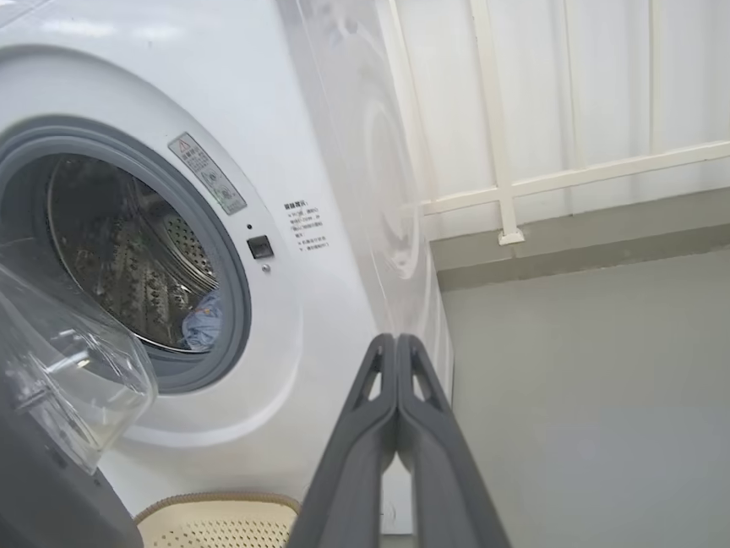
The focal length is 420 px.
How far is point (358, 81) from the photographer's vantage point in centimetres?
44.7

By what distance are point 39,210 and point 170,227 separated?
246mm

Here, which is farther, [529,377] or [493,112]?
[493,112]

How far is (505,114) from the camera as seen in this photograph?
42.30 inches

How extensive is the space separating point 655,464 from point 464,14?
101.5cm

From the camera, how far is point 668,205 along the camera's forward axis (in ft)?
3.649

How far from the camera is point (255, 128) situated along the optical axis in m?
0.343

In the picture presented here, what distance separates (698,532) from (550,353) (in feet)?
1.307

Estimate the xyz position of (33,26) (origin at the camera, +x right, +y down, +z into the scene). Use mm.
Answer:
(-269, -201, 333)

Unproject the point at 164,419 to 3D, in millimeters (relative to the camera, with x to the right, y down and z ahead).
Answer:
(-265, 194, 551)

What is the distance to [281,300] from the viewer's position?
16.93 inches

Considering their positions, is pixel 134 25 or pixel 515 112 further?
pixel 515 112

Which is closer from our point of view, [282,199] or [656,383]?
[282,199]

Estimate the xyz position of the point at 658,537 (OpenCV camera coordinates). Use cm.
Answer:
(35.1, 31.5, 46.0)

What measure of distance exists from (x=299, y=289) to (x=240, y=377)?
0.540 ft

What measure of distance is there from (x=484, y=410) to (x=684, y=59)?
38.16 inches

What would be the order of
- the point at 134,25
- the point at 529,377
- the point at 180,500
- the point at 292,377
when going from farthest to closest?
the point at 529,377 > the point at 180,500 > the point at 292,377 > the point at 134,25

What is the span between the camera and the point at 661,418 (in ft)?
1.985

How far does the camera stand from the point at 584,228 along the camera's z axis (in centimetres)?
113.0

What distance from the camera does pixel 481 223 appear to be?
1.208 meters

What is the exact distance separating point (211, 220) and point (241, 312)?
0.340ft

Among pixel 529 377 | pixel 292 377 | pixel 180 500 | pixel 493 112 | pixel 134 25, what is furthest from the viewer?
pixel 493 112

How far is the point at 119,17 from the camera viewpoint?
12.72 inches
